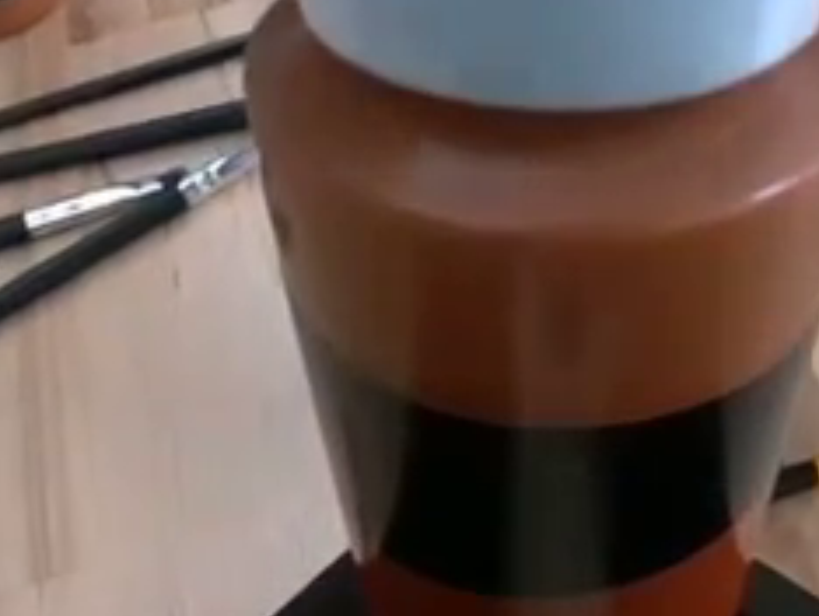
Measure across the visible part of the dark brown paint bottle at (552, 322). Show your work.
True size ≈ 2.8 cm
Opposite edges: (290, 294), (805, 350)
Apparent size = sqrt((805 - 290)^2 + (350 - 294)^2) = 518 px
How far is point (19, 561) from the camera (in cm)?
20.4
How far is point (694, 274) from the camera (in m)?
0.052
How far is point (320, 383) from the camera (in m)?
0.065
